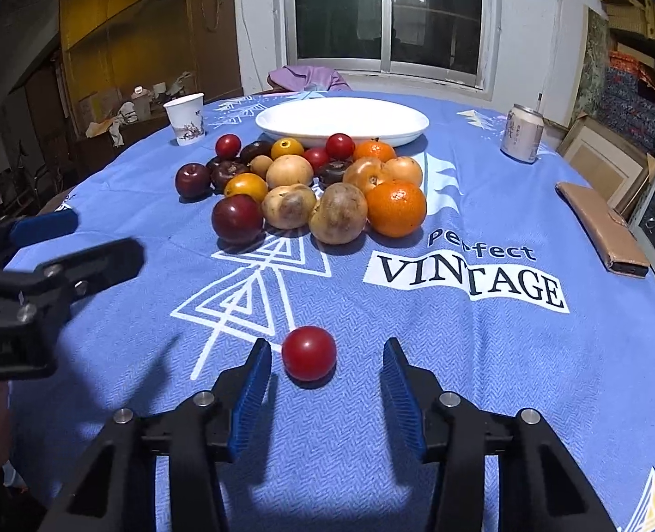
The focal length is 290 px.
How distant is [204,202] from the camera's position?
266 mm

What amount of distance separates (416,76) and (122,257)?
1.651 meters

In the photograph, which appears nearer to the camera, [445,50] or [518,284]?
[518,284]

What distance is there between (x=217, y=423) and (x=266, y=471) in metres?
0.060

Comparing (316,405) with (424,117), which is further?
(424,117)

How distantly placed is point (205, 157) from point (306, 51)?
144.9 centimetres

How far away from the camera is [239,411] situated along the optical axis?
0.070m

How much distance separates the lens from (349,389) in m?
0.128

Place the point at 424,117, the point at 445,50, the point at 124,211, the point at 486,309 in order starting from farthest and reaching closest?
1. the point at 445,50
2. the point at 424,117
3. the point at 124,211
4. the point at 486,309

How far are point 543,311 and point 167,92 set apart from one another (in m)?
1.963

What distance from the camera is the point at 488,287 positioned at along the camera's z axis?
0.550 ft

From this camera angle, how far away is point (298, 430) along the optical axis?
0.114 m

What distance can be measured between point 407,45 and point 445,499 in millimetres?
1708

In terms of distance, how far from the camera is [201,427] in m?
0.060

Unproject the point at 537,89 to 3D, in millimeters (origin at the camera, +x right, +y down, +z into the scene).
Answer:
(1107, -943, 972)

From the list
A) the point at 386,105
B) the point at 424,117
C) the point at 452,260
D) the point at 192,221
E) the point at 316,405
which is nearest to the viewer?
the point at 316,405

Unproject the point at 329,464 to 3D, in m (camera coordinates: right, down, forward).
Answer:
(0.001, 0.086, 0.102)

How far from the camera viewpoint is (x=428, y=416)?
6.7cm

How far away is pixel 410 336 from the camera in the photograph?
145 mm

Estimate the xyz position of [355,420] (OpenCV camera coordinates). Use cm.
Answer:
(1.3, 7.1, 11.7)

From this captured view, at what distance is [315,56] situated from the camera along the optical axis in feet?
4.350

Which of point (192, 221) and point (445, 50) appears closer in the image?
point (192, 221)

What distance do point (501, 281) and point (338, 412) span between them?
0.138 m
